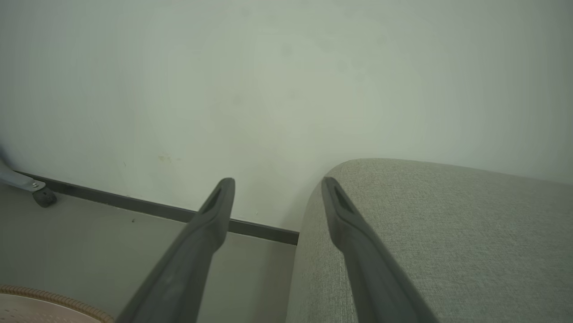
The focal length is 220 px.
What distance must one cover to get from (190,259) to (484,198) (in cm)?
30.7

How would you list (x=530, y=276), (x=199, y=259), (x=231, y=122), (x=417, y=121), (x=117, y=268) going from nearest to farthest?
(x=199, y=259), (x=530, y=276), (x=417, y=121), (x=231, y=122), (x=117, y=268)

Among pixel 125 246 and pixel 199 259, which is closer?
pixel 199 259

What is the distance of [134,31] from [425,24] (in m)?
0.47

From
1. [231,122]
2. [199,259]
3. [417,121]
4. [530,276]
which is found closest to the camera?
[199,259]

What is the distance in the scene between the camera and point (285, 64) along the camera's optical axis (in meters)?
0.36

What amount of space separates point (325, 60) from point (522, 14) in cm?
26.0

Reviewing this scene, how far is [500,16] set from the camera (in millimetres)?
267

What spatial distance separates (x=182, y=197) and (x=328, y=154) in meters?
0.41

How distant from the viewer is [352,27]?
0.31 m

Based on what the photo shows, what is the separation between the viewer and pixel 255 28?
33.9 centimetres

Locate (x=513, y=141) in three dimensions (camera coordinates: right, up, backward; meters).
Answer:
(0.371, 0.061, -0.345)

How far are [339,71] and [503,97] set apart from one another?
24.9 centimetres

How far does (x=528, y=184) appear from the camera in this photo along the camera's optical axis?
29.7cm

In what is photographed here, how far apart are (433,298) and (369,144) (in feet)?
0.96

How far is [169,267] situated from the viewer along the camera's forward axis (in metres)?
0.07

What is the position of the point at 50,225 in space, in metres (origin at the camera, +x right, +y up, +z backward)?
(-0.652, -0.127, -0.578)

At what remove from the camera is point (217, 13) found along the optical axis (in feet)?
1.11

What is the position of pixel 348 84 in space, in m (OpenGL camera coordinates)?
(0.100, 0.154, -0.354)

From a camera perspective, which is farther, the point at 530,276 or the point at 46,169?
the point at 46,169

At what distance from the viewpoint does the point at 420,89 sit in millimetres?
335

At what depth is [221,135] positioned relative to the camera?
0.46 metres

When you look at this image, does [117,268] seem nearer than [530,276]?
No
